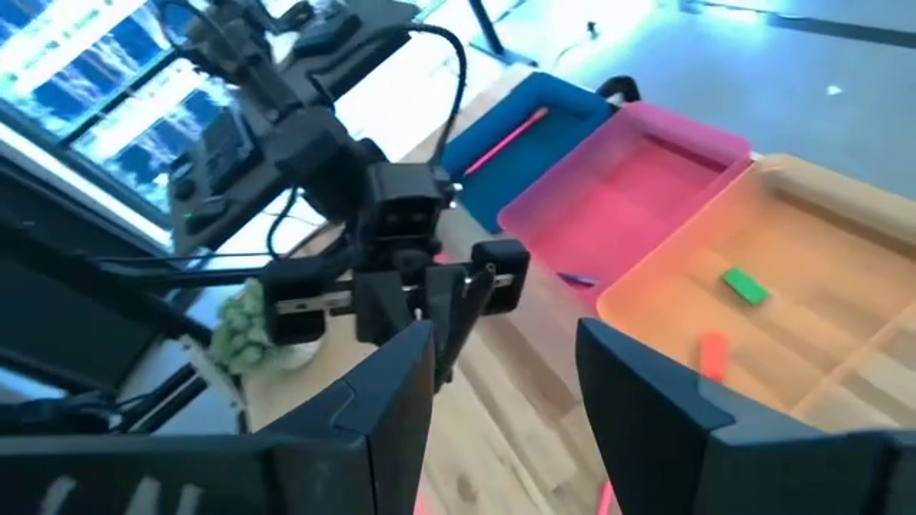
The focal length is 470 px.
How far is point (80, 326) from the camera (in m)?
2.575
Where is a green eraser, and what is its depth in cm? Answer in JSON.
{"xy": [739, 281], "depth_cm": 48.1}
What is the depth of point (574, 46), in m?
2.600
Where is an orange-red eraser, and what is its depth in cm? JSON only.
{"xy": [713, 342], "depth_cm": 45.8}
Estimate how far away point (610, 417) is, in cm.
8.7
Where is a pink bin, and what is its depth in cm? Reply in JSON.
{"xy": [653, 163], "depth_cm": 63.7}
